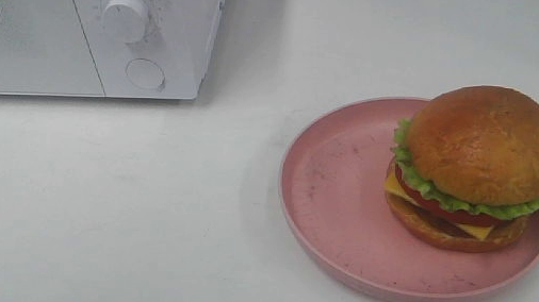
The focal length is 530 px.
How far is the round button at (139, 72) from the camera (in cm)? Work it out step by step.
Actual size ≈ 3.7 cm
Edges: (126, 69), (164, 78)
Size in pixels = √((164 − 126)² + (78 − 69)²) = 39 px
Distance from the camera = focal length × actual size / size in pixels = 530 × 3.7 / 39 = 50.3 cm
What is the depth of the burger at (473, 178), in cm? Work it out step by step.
Actual size ≈ 11.9 cm
Edges: (460, 250), (491, 86)
Size in pixels = √((491 − 460)² + (250 − 86)²) = 167 px
Distance from the camera = focal length × actual size / size in pixels = 530 × 11.9 / 167 = 37.8 cm
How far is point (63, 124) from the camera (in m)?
0.54
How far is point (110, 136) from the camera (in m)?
0.52
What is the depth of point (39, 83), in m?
0.53
